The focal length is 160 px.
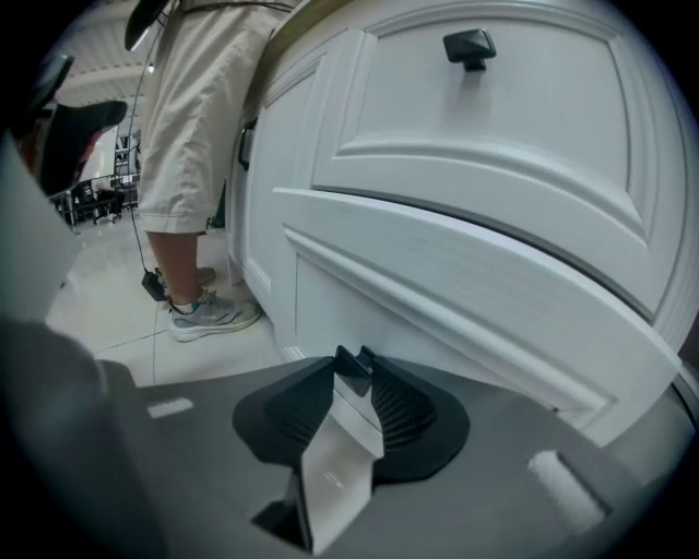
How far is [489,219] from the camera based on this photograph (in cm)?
6.3

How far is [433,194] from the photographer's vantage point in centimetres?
8.0

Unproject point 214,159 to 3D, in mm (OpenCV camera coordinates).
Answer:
(-269, -233, 227)

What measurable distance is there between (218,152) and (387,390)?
0.449m

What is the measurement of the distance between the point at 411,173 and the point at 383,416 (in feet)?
0.509

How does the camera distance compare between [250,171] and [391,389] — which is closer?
[391,389]

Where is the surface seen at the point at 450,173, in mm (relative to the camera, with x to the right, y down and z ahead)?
(52, -55, 70)

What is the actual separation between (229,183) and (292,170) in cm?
37.7

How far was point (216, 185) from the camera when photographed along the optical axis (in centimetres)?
27.5

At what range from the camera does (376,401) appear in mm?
98

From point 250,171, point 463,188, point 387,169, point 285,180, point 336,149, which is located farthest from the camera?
point 250,171

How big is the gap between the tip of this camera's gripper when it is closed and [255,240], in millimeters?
319

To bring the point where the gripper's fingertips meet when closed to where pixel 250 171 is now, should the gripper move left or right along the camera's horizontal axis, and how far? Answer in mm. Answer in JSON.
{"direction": "left", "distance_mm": 206}

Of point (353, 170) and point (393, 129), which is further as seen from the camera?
point (353, 170)

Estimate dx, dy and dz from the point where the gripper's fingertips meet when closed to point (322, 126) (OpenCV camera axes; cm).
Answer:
(-2.1, -20.1, 1.9)

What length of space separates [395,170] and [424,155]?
20 millimetres

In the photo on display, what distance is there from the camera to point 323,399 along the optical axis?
94 mm

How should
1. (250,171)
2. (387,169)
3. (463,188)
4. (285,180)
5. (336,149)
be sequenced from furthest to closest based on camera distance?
(250,171)
(285,180)
(336,149)
(387,169)
(463,188)

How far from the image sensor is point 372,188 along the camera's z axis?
4.17 inches

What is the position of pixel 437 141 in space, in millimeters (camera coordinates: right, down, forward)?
(49, -77, 71)

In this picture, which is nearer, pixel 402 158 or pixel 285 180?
pixel 402 158

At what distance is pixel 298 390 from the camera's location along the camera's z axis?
6.9cm

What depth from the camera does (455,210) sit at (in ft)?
0.242

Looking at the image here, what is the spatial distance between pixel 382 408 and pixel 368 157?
0.173 m

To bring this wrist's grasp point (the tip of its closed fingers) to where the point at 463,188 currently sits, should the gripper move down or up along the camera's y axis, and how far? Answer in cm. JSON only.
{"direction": "up", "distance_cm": 9.8}

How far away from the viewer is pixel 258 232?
0.976ft

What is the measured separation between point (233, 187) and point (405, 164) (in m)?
0.517
